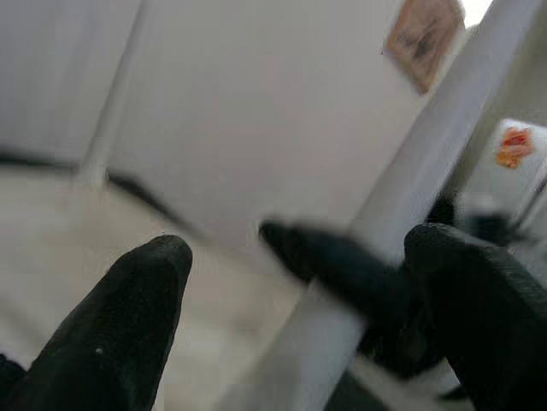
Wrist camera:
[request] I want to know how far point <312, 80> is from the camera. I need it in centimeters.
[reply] 85.6 centimeters
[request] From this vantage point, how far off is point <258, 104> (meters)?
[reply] 0.831 meters
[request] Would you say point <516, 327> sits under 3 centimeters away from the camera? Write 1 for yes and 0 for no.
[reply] 0
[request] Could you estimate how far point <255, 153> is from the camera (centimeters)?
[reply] 86.0 centimeters
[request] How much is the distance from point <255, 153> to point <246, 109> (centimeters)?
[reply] 10.8 centimeters
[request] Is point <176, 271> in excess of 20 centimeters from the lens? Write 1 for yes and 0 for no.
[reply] 0
